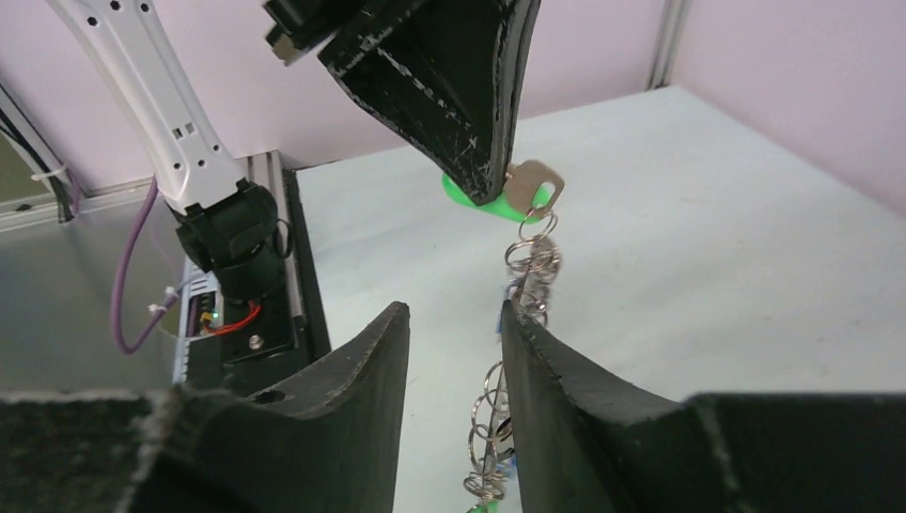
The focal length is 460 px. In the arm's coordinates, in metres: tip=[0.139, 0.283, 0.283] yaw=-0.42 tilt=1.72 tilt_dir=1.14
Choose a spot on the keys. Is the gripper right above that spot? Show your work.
Keys: pixel (531, 189)
Spot straight below the gripper: below the image
Error right in the image ≈ 0.031 m
Error up in the image ≈ 0.059 m
Image right, in the arm's axes = (cos(yaw), sin(yaw)) = (cos(-0.42), sin(-0.42)) = (0.913, -0.408)
Image up, in the arm's axes = (-sin(yaw), cos(yaw)) = (0.408, 0.913)
Move = error right × image right + error up × image up = 0.031 × (0.913, -0.408) + 0.059 × (0.408, 0.913) = (0.052, 0.041) m
Goal = tip + move = (0.139, 0.283) + (0.052, 0.041) = (0.191, 0.324) m
Length of the move = √(0.052² + 0.041²) = 0.066 m
Lined up (within 0.02 m)? 0.066 ≥ 0.02, so no
